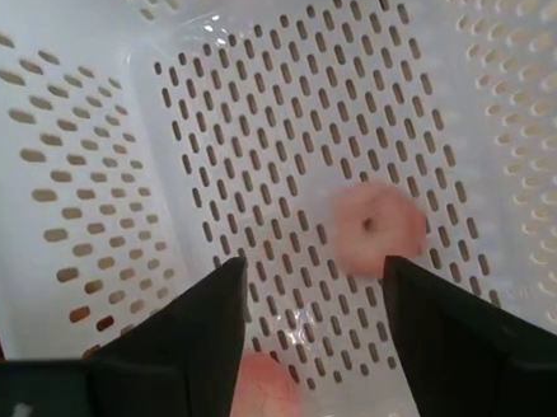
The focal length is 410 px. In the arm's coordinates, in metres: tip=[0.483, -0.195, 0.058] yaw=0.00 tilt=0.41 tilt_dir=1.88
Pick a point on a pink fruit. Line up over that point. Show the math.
Pink fruit: pixel (379, 219)
Spot straight below the gripper: (327, 255)
Gap right in the picture ≈ 0.020 m
Gap up in the picture ≈ 0.014 m
Picture right, in the arm's axes = (cos(yaw), sin(yaw)) = (cos(0.00), sin(0.00)) = (1.000, 0.000)
Picture up, in the arm's axes = (-sin(yaw), cos(yaw)) = (0.000, 1.000)
Move = gap right × picture right + gap up × picture up = 0.020 × (1.000, 0.000) + 0.014 × (0.000, 1.000) = (0.020, 0.014) m
New position = tip + move = (0.483, -0.195) + (0.020, 0.014) = (0.503, -0.181) m
Distance to move = √(0.020² + 0.014²) = 0.024 m
Lined up before the move (within 0.02 m)? 0.024 ≥ 0.02, so no
